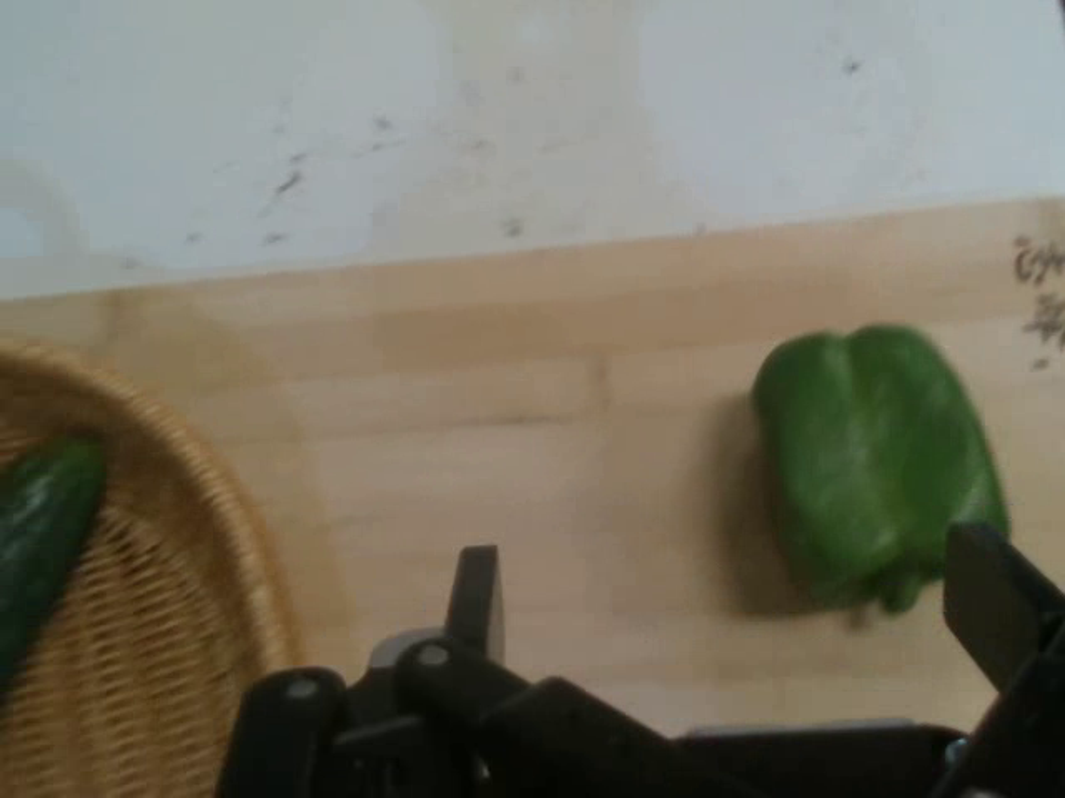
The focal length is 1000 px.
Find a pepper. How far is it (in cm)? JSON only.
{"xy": [872, 458], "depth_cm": 29.6}
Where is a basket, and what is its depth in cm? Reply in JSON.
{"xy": [167, 630], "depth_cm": 36.0}
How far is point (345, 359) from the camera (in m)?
0.385
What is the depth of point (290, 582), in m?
0.362
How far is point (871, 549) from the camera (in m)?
0.287
